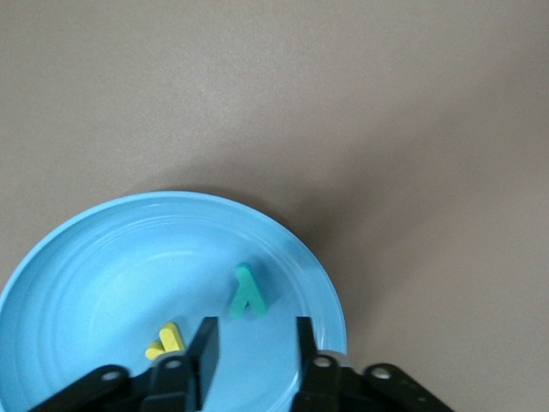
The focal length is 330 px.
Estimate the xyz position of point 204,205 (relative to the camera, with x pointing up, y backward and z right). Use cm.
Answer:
(0.2, -18.2, -4.0)

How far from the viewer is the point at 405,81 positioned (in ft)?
0.666

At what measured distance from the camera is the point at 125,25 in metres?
0.181

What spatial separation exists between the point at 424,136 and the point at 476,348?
0.157 meters

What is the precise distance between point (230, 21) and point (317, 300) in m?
0.171

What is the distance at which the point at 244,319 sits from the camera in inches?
8.23

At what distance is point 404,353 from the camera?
23.2 cm

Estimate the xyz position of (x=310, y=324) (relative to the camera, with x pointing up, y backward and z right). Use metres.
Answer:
(-0.052, -0.149, 0.015)

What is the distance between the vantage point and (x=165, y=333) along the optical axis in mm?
201

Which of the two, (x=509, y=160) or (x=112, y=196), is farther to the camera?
(x=509, y=160)

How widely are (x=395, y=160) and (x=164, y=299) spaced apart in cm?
16.8

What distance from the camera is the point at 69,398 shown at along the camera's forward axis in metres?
0.097

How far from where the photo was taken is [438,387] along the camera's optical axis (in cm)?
23.8

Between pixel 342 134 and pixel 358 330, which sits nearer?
pixel 342 134

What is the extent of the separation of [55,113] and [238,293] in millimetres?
146

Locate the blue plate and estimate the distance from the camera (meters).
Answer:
[111,257], 0.194 meters

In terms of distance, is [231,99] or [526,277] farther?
[526,277]

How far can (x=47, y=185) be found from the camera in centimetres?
18.9
